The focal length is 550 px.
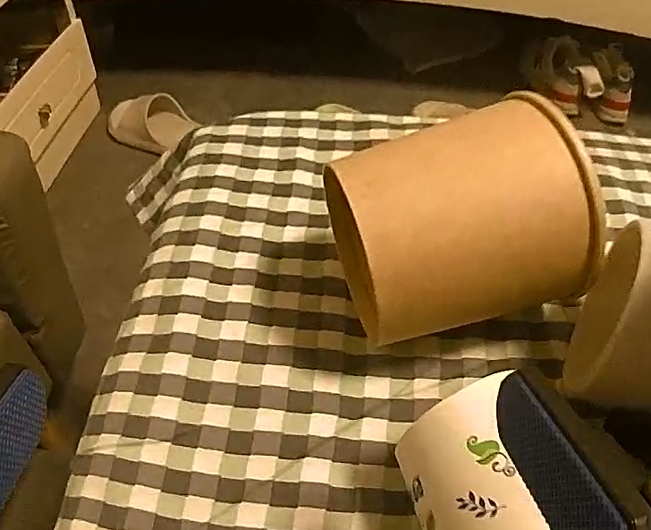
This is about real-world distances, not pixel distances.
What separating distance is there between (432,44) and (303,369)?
1222mm

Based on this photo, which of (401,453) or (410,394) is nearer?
(401,453)

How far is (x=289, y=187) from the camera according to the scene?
278 mm

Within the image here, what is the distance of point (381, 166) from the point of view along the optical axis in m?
0.187

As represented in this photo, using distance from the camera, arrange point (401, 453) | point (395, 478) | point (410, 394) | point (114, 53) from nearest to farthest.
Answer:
point (401, 453)
point (395, 478)
point (410, 394)
point (114, 53)

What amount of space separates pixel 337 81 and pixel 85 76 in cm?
56.6

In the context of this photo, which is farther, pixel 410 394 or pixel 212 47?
pixel 212 47

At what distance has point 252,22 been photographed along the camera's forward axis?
133.1cm

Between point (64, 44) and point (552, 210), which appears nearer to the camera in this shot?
point (552, 210)

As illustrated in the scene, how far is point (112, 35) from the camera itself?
1.267 m

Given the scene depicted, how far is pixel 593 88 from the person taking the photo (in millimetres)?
1084

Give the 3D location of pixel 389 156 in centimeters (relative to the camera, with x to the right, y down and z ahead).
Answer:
(2.3, -3.8, 18.9)

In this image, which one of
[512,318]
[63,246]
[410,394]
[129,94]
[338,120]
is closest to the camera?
[410,394]

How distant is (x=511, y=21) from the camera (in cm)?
126.0

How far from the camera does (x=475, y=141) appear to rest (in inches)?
7.38

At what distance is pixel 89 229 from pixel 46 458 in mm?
430

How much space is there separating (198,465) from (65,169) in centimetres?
97.2

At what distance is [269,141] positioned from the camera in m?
0.299

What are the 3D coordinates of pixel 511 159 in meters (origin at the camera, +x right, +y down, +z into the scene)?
(0.065, -0.035, 0.182)

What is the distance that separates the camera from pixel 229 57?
1.259m

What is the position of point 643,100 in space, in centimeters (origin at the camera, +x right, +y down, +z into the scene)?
(81.4, -38.8, 118.0)

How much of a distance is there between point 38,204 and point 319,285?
35.5 cm
